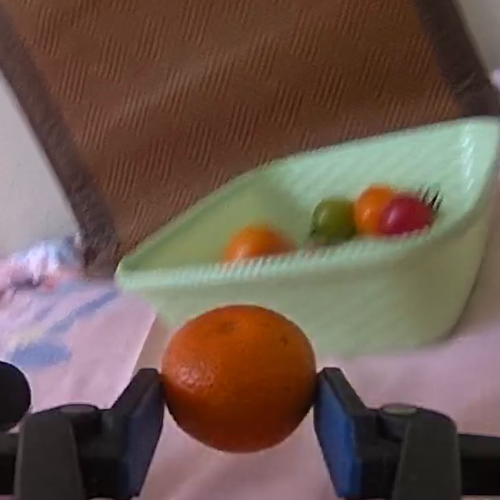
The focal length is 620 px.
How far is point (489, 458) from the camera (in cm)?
8.5
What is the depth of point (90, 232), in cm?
56.5
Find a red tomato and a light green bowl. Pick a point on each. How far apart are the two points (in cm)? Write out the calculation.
Red tomato: at (405, 214), depth ≈ 31.2 cm
Light green bowl: at (358, 297), depth ≈ 22.4 cm
Offset in the image plane ≈ 5.4 cm
Depth offset = 31.2 - 22.4 = 8.8 cm
Distance = sqrt(offset in the image plane^2 + depth offset^2) = sqrt(5.4^2 + 8.8^2) = 10.3 cm
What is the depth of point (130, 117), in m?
0.53
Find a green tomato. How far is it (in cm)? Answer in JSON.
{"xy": [331, 225], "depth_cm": 35.9}
